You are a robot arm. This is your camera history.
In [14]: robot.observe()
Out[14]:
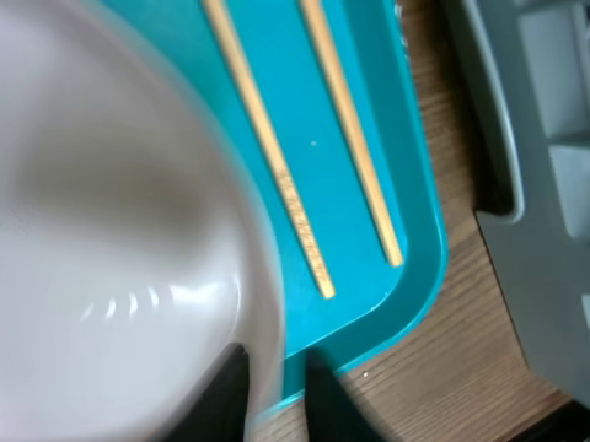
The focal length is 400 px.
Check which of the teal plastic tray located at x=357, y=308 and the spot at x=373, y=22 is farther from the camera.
The teal plastic tray located at x=357, y=308

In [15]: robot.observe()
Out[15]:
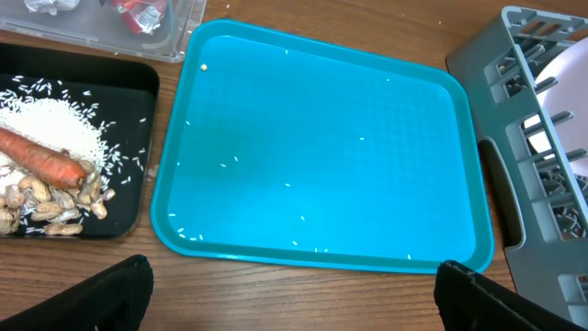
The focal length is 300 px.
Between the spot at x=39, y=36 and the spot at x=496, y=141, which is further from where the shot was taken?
The spot at x=496, y=141

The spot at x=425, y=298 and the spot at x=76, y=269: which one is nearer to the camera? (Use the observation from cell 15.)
The spot at x=76, y=269

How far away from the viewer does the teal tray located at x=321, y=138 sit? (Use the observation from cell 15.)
0.380 meters

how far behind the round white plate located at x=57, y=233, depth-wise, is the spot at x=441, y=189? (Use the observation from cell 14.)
0.066 meters

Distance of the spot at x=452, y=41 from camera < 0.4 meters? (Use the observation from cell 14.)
Yes

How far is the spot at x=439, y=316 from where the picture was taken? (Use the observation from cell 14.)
0.247 meters

